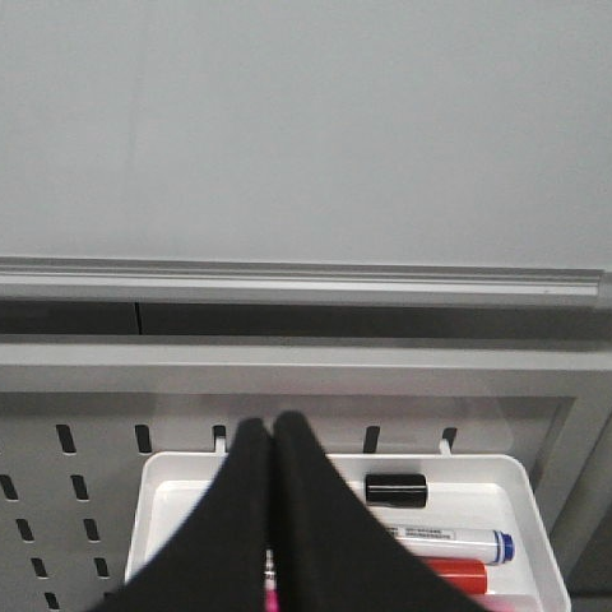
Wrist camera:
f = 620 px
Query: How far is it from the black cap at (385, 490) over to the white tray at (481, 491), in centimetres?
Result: Somewhere around 5.1 centimetres.
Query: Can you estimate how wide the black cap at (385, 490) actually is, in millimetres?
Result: Looks like 17 millimetres.
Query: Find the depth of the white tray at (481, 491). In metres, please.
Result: Close to 0.332 metres.
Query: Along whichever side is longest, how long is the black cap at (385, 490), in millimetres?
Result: Around 31 millimetres long.
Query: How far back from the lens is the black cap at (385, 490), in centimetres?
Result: The camera is 32.7 centimetres from the black cap at (385, 490).
